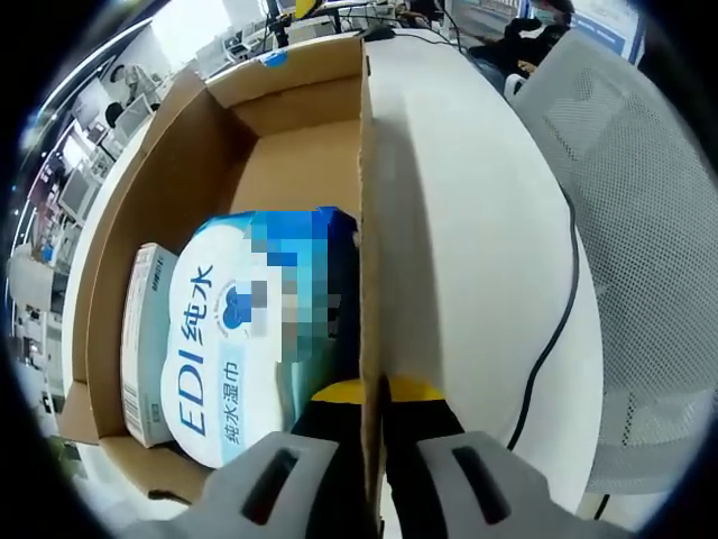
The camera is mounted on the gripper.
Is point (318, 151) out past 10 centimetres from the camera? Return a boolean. true
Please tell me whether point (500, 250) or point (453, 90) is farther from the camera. point (453, 90)
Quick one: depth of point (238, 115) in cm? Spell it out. seventeen centimetres
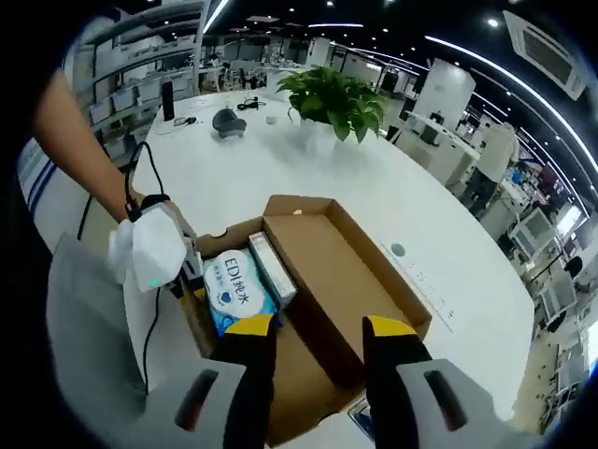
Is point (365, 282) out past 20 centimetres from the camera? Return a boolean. true
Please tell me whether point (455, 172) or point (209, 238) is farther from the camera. point (455, 172)
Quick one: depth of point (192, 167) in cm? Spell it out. forty-nine centimetres
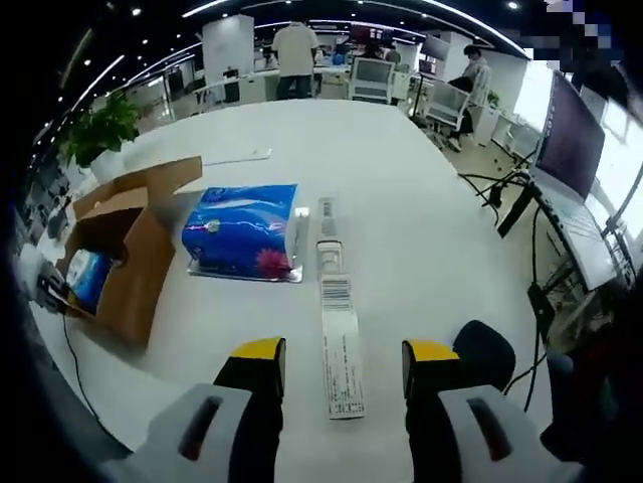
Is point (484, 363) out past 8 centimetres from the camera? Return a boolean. true
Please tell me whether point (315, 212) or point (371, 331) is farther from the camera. point (315, 212)
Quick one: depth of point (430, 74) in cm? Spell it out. two hundred eighteen centimetres
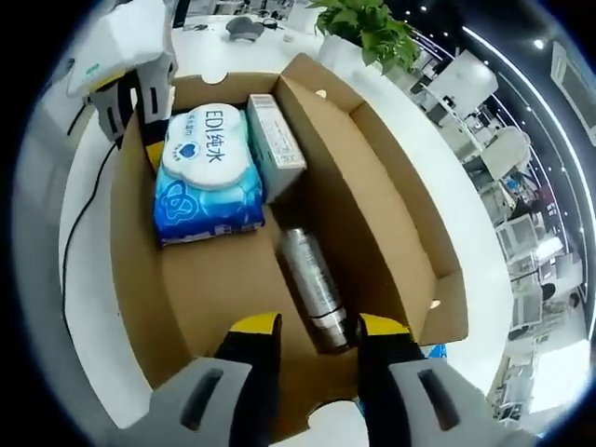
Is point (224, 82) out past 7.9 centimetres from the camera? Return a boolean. true
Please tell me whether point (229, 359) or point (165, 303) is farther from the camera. point (165, 303)
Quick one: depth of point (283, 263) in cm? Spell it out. eighteen centimetres
